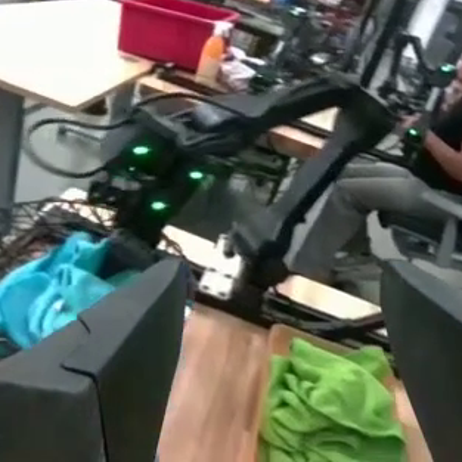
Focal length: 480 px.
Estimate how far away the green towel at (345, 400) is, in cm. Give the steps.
Real size ≈ 15.7 cm
Opposite edges: (267, 400), (393, 400)
Size in the image = 393 − 267 = 126 px
Distance from the camera = focal length × real size ÷ size in the image = 480 × 15.7 ÷ 126 = 59.8 cm
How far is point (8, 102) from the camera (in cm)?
172.6
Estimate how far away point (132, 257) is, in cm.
54.1
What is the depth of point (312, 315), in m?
0.840
